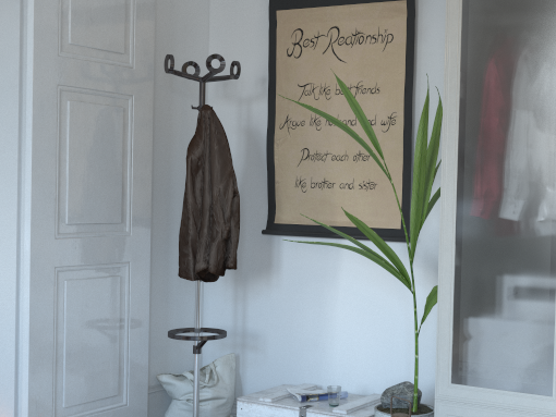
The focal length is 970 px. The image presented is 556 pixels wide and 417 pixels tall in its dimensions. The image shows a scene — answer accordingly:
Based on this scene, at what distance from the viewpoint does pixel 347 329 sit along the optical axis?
14.2 ft

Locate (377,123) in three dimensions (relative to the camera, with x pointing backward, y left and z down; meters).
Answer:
(-4.21, -0.44, -0.37)

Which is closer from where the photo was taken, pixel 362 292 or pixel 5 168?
pixel 5 168

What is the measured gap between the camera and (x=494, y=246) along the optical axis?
6.07 metres

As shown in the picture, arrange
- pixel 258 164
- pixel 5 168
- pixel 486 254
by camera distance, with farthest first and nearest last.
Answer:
pixel 486 254 → pixel 258 164 → pixel 5 168

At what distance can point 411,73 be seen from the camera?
13.5ft

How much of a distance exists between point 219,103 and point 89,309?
4.07 feet

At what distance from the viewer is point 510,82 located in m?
6.10

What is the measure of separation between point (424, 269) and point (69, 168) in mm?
1522

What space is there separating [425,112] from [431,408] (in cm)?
118

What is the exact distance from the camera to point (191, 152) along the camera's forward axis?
4115 mm

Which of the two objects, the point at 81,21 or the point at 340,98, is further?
the point at 340,98

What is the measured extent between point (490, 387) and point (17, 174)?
3385 millimetres

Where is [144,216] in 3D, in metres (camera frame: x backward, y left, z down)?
(-4.33, 0.58, 0.03)

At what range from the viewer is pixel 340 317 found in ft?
14.3

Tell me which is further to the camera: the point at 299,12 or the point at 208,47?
the point at 208,47

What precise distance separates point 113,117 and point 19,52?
0.48 m

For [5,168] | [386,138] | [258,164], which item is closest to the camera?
[5,168]

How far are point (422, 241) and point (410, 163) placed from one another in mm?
337

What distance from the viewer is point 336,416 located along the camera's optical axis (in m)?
3.88

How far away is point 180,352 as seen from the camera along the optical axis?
15.4 ft

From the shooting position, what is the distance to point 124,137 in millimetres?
4229

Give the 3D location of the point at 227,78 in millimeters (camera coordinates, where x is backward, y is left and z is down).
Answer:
(-4277, 217, -566)
